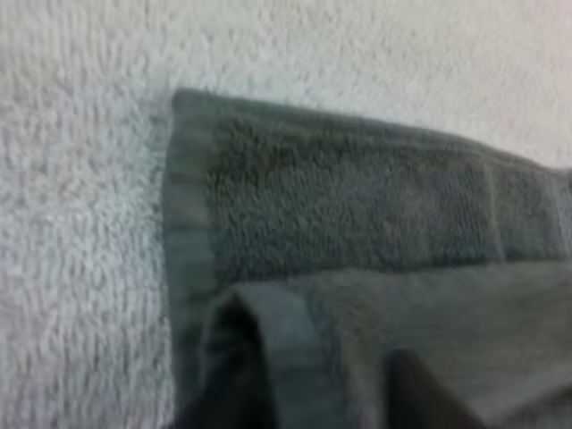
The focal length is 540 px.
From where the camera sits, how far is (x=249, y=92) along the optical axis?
0.165 metres

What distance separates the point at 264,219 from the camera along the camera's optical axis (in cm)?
11.7

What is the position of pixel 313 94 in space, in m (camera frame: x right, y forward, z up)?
(0.005, 0.185, 0.044)

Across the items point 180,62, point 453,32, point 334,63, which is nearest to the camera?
point 180,62

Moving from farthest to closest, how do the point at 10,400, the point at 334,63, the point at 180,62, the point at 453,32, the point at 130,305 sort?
the point at 453,32 → the point at 334,63 → the point at 180,62 → the point at 130,305 → the point at 10,400

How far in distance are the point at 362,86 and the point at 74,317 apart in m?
0.134

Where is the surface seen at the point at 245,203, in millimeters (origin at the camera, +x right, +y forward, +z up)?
(-11, 115, 4)

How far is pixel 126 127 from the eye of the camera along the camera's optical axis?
13.6cm

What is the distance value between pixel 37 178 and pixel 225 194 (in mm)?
42

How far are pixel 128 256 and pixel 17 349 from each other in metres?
0.031

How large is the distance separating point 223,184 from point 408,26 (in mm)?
158

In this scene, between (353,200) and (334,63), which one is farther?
(334,63)

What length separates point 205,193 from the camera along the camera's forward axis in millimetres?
110

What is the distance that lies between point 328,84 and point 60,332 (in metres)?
0.121

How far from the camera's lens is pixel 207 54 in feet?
0.516

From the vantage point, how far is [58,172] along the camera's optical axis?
123 millimetres

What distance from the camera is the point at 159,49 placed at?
0.147 meters

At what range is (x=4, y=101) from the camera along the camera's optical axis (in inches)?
4.56

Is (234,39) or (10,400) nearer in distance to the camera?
(10,400)

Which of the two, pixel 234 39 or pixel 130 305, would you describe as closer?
pixel 130 305

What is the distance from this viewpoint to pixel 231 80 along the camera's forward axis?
0.530 ft

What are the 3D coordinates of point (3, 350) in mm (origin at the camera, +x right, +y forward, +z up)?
(-56, 105, -24)

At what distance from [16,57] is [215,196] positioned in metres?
0.055
